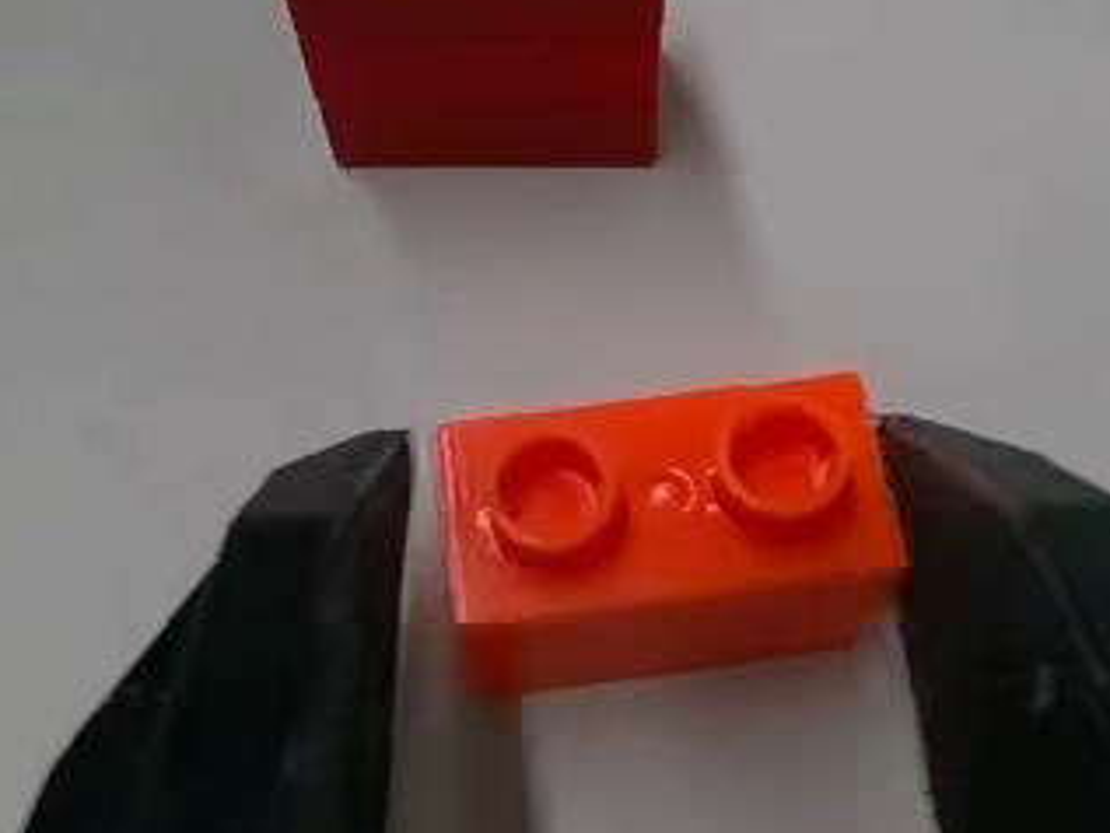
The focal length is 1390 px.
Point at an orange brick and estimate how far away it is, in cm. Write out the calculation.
Position in the image: (670, 516)
Endpoints: (445, 562), (893, 504)
Apparent size = √((893 - 445)² + (562 - 504)²) = 452 px
Actual size ≈ 3.1 cm
Depth = focal length × actual size / apparent size = 1390 × 3.1 / 452 = 9.5 cm
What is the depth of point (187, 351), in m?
0.126
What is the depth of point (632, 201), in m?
0.131
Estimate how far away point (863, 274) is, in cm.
12.6
